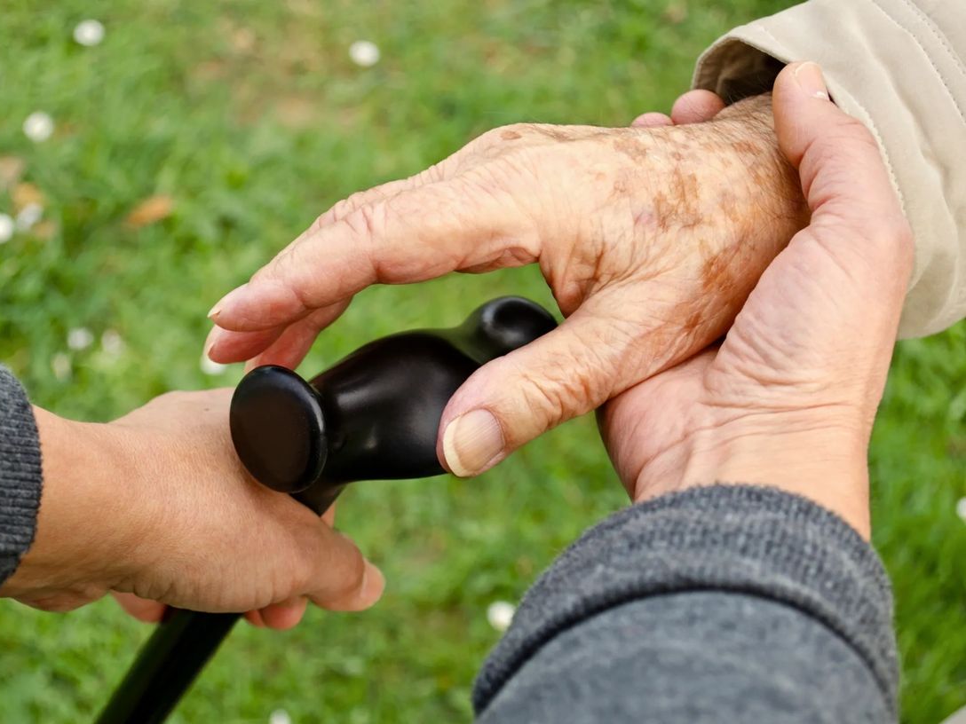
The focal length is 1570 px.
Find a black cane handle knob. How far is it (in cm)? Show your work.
Location: (370, 405)
Opposite edges: (245, 464), (551, 317)
Span in pixels = sqrt((551 - 245)^2 + (464 - 317)^2) = 339 px
Physical span ≈ 9.5 cm
Distance from the camera = focal length * physical span / span in pixels = 1570 * 9.5 / 339 = 44.0 cm
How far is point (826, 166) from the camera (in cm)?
46.9
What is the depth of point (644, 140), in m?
0.503
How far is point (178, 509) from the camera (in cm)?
47.4
